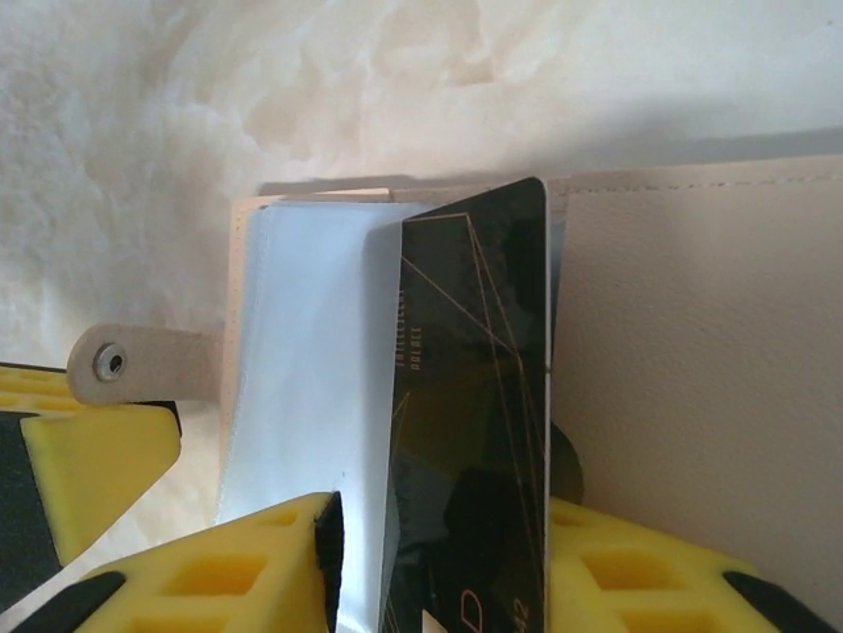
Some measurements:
the black credit card located at (474, 396) distance (gripper tips): 2.5 cm
